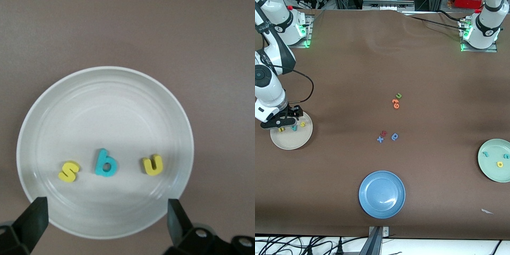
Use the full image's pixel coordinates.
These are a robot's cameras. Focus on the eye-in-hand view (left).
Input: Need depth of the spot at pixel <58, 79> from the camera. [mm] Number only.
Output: 233
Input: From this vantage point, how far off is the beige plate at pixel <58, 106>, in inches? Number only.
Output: 8.9
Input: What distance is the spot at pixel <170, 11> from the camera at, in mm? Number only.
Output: 247
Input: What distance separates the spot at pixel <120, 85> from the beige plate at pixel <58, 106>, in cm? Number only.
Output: 7.4
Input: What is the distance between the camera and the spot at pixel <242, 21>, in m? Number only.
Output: 0.266
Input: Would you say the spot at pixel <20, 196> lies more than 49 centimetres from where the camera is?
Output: no
